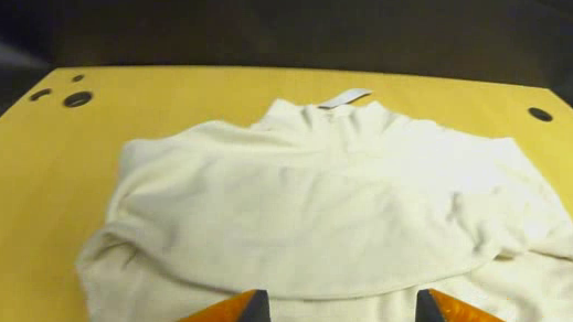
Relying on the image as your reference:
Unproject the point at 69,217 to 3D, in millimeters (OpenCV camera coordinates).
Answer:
(-237, 71, 325)

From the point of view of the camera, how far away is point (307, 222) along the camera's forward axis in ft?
1.04

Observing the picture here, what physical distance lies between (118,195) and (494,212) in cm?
38.5

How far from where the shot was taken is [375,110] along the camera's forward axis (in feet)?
1.64

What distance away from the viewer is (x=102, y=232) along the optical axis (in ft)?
0.93

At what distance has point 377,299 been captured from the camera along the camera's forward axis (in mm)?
248

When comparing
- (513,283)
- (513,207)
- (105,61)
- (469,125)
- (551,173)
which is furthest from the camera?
(105,61)

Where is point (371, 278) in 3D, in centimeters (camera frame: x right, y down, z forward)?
(6.4, 10.6, 25.9)

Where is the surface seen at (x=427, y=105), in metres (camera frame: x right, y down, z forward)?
(0.232, -0.104, 0.543)

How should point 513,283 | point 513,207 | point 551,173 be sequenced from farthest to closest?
point 551,173
point 513,207
point 513,283

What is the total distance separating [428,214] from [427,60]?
41.1 centimetres

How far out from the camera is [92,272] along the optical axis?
26.3 centimetres

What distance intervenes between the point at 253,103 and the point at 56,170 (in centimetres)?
31.0

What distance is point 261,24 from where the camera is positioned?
0.54m

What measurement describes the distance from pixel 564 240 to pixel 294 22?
1.714ft

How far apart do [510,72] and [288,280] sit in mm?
639

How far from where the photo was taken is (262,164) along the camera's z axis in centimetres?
39.7

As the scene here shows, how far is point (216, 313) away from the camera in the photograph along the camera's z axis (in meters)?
0.12

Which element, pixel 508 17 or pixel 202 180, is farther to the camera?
pixel 508 17

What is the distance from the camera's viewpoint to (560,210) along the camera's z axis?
0.33 m

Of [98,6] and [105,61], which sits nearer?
[98,6]

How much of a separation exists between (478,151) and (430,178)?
11.8 centimetres

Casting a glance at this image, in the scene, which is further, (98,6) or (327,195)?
(98,6)
